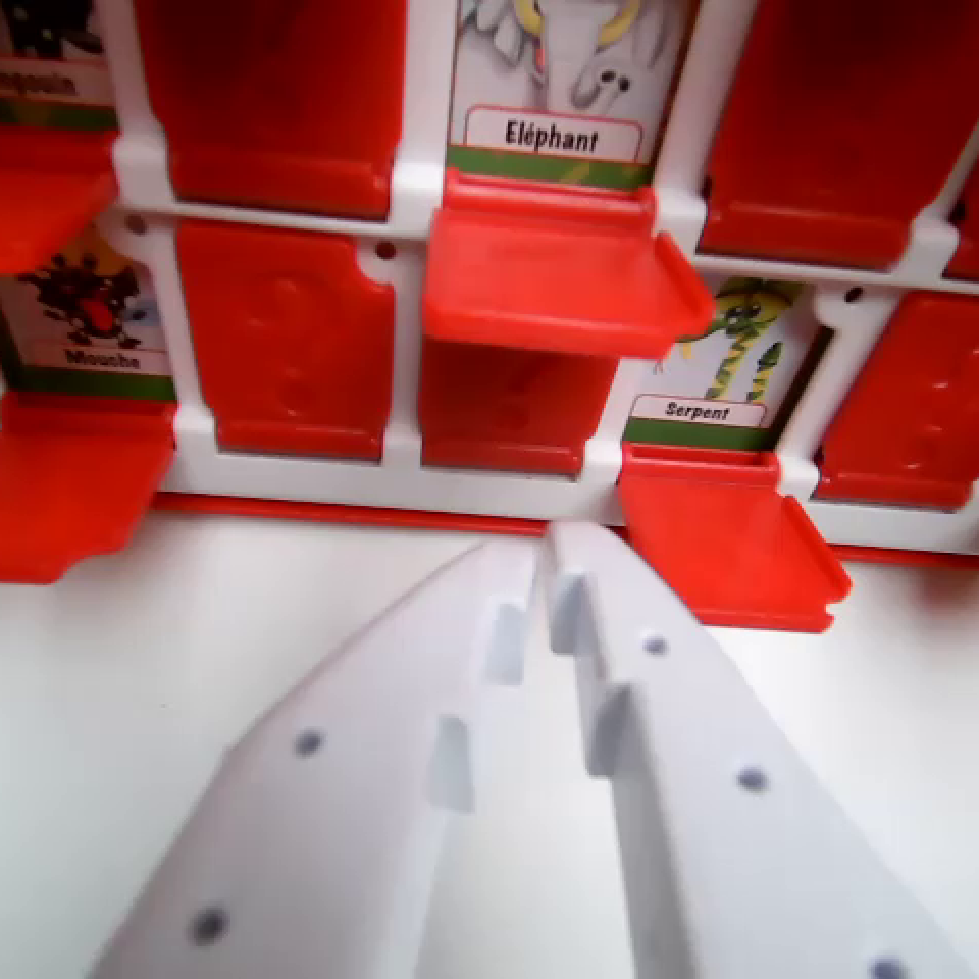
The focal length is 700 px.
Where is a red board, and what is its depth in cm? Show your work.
Position in the image: (292, 327)
Edges: (194, 336), (392, 344)
Span in the image = √((392 - 194)² + (344 - 336)²) = 198 px
True span ≈ 2.7 cm
Distance from the camera = focal length × true span / span in the image = 700 × 2.7 / 198 = 9.5 cm
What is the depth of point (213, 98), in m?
0.08
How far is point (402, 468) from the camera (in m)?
0.11
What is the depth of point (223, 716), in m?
0.12
